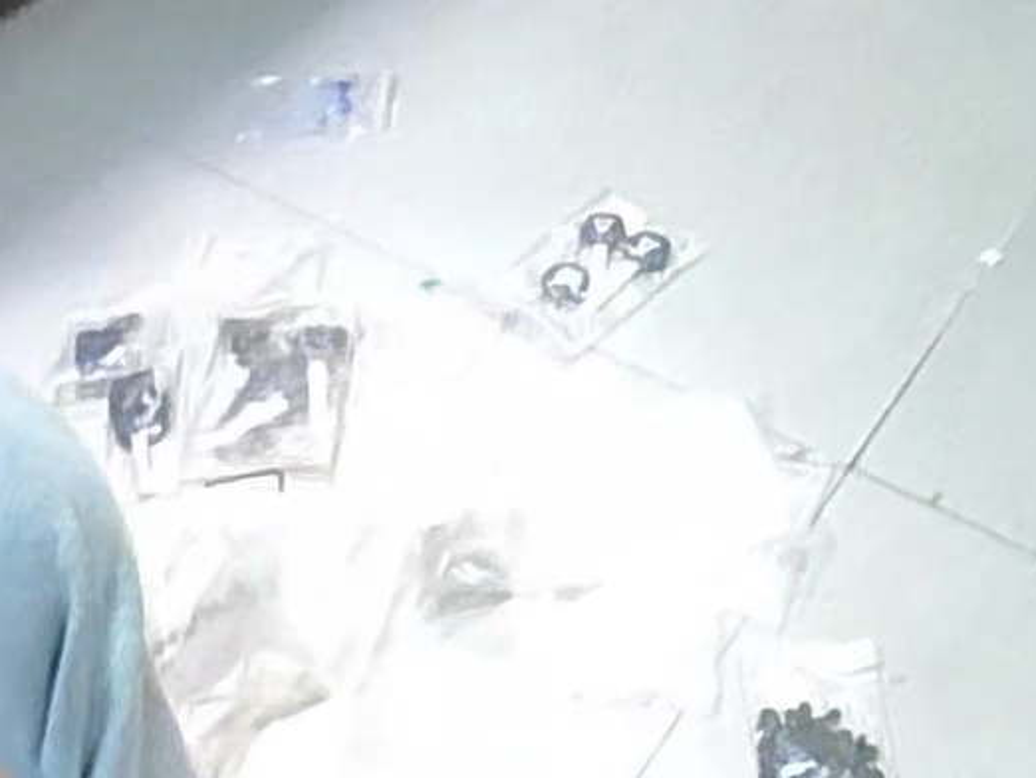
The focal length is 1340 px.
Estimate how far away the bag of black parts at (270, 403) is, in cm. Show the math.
Opposite edges: (286, 306), (286, 474)
True size: about 10.5 cm
Apparent size = 474 - 306 = 168 px
Distance from the camera = focal length * true size / apparent size = 1340 * 10.5 / 168 = 83.8 cm
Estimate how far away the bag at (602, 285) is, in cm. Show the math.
Opposite edges: (515, 332), (653, 219)
True size: about 11.9 cm
Apparent size = sqrt((653 - 515)^2 + (332 - 219)^2) = 178 px
Distance from the camera = focal length * true size / apparent size = 1340 * 11.9 / 178 = 89.6 cm
